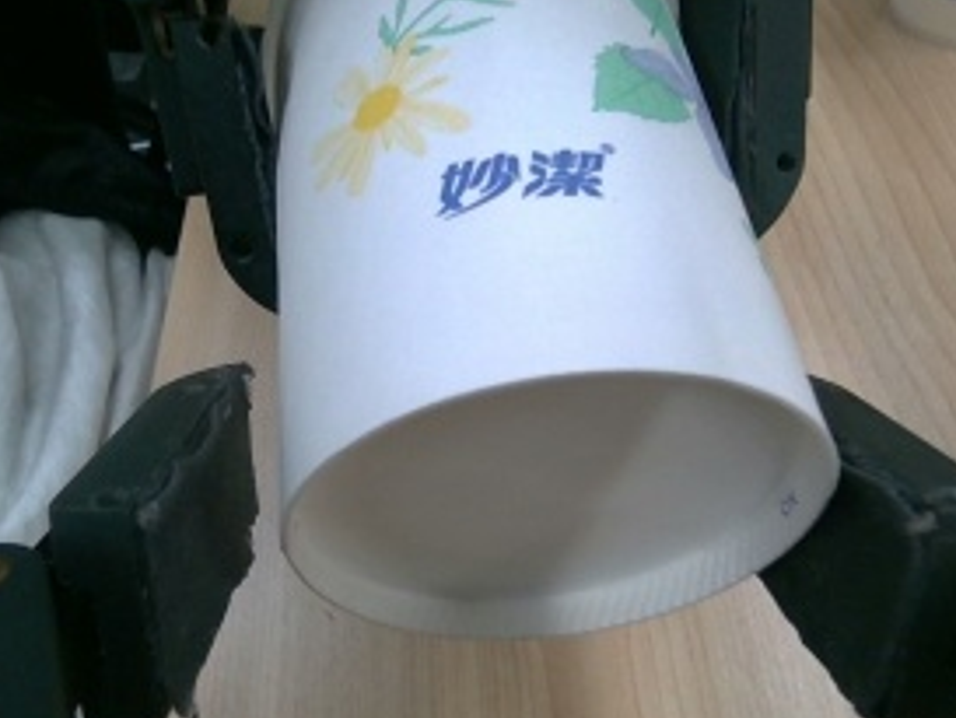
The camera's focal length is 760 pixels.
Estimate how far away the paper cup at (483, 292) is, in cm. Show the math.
Actual span ≈ 4.6 cm
Edges: (283, 300), (769, 282)
Span in the image = √((769 - 283)² + (300 - 282)²) = 486 px
Depth = focal length × actual span / span in the image = 760 × 4.6 / 486 = 7.2 cm
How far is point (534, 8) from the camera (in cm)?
7.1
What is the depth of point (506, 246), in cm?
6.1
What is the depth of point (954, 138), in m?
0.237
